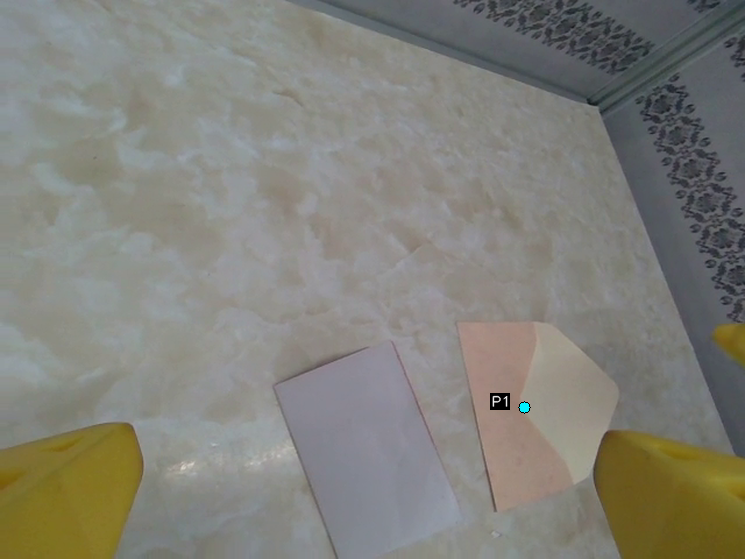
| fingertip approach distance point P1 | 26.7 cm. |
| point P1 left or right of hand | Right. |
